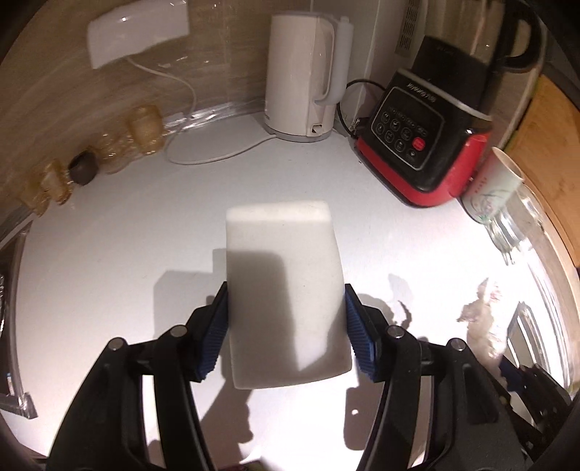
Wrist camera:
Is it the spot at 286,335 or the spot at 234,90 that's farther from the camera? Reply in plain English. the spot at 234,90
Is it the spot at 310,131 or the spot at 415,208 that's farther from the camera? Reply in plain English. the spot at 310,131
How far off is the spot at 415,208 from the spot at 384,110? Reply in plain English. approx 17.2 cm
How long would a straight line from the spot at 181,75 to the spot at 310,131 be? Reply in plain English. Roughly 29.5 cm in a straight line.
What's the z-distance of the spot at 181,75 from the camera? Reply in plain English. 33.1 cm.
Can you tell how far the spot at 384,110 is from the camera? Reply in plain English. Somewhere near 30.2 cm.
